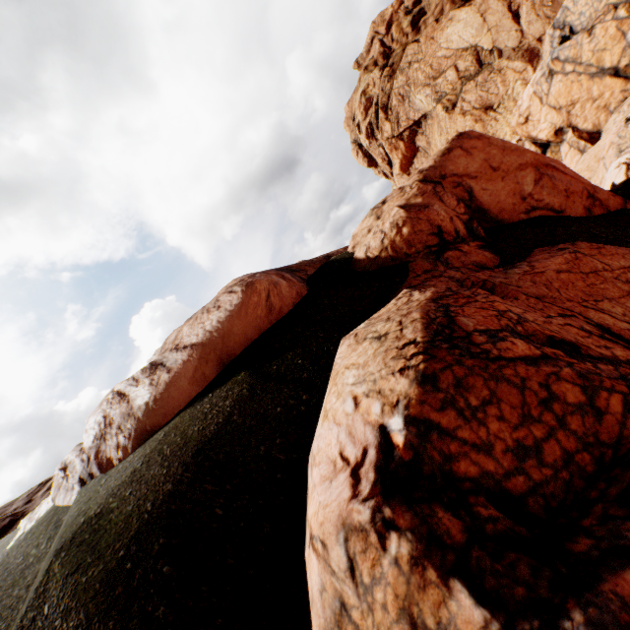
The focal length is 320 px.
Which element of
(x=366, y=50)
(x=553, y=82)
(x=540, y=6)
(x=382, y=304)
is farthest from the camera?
(x=366, y=50)

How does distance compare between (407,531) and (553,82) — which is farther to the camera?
(553,82)

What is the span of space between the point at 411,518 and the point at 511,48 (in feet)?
123

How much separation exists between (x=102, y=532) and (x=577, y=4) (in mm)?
30511

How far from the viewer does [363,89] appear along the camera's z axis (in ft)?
123

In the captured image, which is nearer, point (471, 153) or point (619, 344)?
point (619, 344)

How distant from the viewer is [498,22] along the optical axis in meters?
26.9

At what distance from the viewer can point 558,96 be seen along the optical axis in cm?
1992

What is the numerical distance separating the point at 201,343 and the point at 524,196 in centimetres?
818

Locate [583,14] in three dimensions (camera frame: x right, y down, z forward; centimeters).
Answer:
(1526, -1711, 1792)

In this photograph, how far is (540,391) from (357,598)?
2.15m

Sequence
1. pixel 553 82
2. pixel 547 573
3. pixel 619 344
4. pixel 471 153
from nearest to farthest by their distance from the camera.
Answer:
pixel 547 573 < pixel 619 344 < pixel 471 153 < pixel 553 82

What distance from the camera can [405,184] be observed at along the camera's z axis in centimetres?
846

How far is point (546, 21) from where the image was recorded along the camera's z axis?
24500 mm

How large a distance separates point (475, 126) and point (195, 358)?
109ft

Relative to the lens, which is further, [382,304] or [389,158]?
[389,158]

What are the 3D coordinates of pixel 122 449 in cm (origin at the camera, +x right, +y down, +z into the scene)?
(-338, 236, 553)

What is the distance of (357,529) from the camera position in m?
2.42

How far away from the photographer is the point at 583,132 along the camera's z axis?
19594 mm

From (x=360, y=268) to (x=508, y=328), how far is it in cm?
437

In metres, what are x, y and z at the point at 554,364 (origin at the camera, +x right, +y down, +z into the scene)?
(2.12, 0.44, 2.79)

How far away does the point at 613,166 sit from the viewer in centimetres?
1193

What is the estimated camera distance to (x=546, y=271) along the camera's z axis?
5.12 meters
